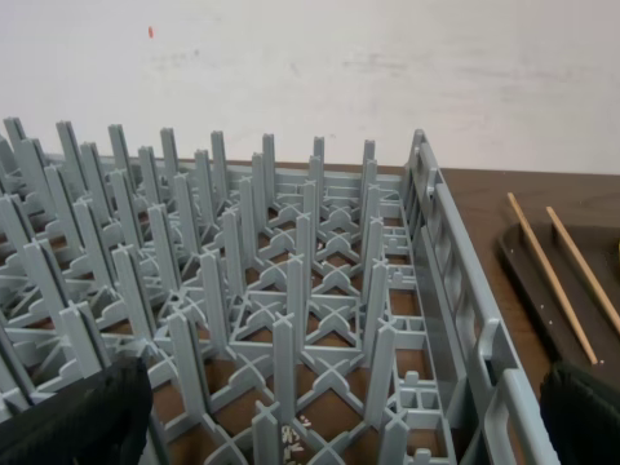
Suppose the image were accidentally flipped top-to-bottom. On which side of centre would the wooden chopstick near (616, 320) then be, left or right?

Right

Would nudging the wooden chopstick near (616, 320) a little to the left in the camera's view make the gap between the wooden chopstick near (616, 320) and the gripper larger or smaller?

Smaller

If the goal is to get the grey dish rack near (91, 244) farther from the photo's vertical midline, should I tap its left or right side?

Right

